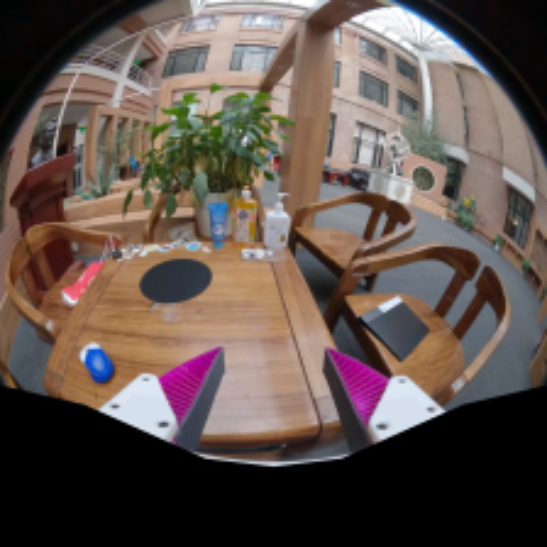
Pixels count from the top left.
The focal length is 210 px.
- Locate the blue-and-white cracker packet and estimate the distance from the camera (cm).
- Not in frame
- Point to the wooden counter, then give the depth in cm.
- (233, 330), 43.1 centimeters
- Between the spot at pixel (308, 155) and the round black mat, which is at greater depth?
- The spot at pixel (308, 155)
